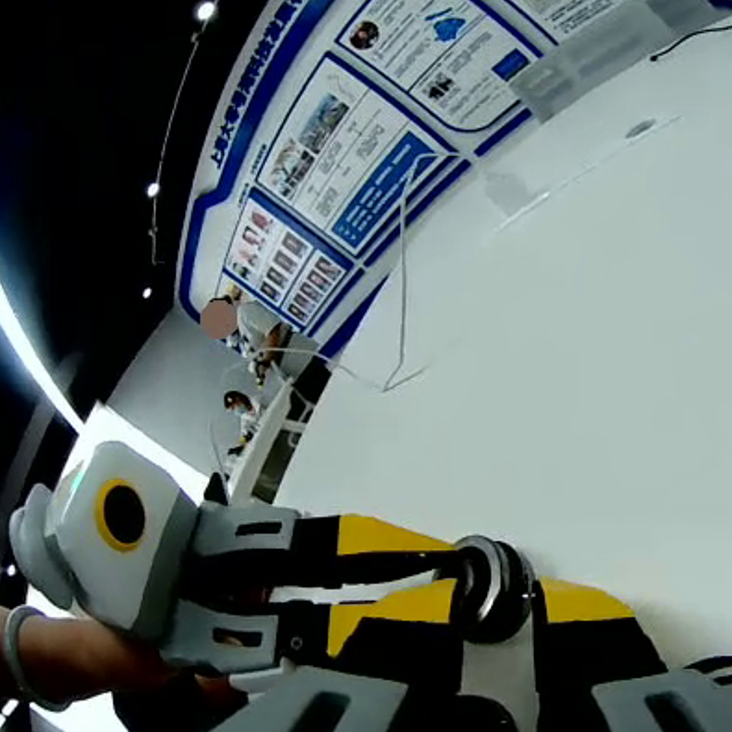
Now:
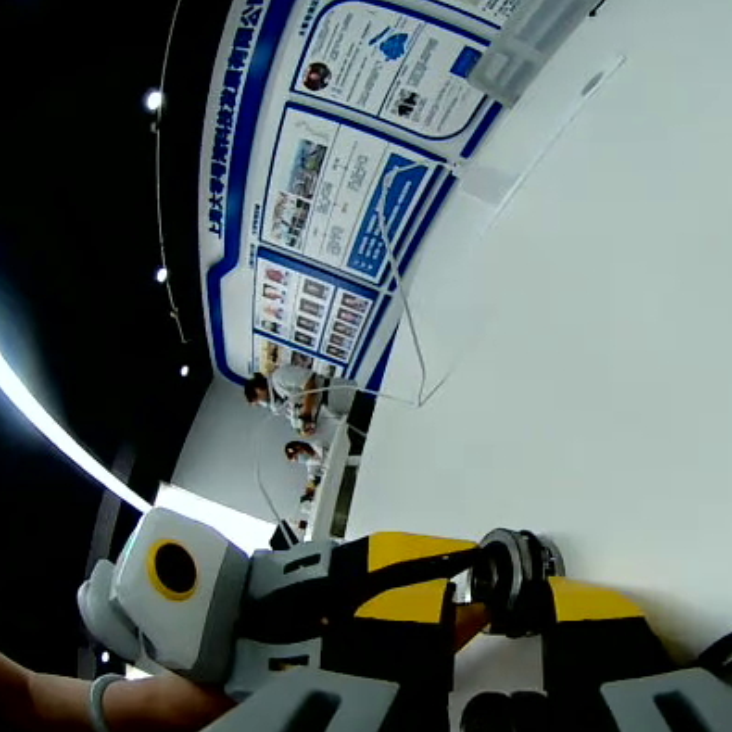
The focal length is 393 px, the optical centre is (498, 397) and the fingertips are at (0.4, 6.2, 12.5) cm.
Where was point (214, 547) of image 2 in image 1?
[165, 495]
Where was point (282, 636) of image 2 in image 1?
[231, 606]
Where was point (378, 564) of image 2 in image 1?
[351, 548]
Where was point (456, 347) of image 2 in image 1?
[440, 341]
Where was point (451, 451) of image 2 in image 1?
[416, 446]
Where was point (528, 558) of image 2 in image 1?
[507, 569]
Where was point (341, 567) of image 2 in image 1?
[305, 543]
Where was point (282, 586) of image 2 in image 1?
[234, 549]
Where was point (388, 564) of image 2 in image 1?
[362, 550]
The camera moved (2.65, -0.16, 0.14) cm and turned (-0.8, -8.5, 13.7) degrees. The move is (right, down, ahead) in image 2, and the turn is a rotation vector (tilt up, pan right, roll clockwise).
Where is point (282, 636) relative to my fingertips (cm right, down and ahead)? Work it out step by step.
Match in image 1: (231, 606)
Lens distortion: large, but it has little effect on this depth
Corrected for the turn = (231, 606) rotated by (0.8, 8.5, -13.7) degrees = (360, 630)
Disparity in x = 360 - 282 = 78 px
Pixels from centre = 360 - 498 = -138 px
Depth = (focal length * move right - pixels from centre * move ahead) / disparity = (393 * 2.65 - (-138) * 0.14) / 78 = (1041.45 - (-19.32)) / 78 = 1060.77 / 78 = 13.6 cm
Right of the camera ≈ -9.9 cm
Down from the camera ≈ 11.0 cm
From the fingertips = (right, down, depth) - fingertips = (-9.9, 11.0, 13.6) - (0.4, 6.2, 12.5) = (-10.3, 4.8, 1.1) cm
Between the fingers? no
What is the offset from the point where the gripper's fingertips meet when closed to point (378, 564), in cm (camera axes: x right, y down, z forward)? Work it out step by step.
Match in image 1: (351, 548)
Lens distortion: large, but it has little effect on this depth
Corrected for the turn = (351, 548) rotated by (0.8, 8.5, -13.7) degrees = (451, 559)
Disparity in x = 451 - 378 = 73 px
Pixels from centre = 451 - 498 = -47 px
Depth = (focal length * move right - pixels from centre * move ahead) / disparity = (393 * 2.65 - (-47) * 0.14) / 73 = (1041.45 - (-6.58)) / 73 = 1048.03 / 73 = 14.4 cm
Right of the camera ≈ -4.8 cm
Down from the camera ≈ 6.8 cm
From the fingertips = (right, down, depth) - fingertips = (-4.8, 6.8, 14.4) - (0.4, 6.2, 12.5) = (-5.2, 0.6, 1.9) cm
Between the fingers? no
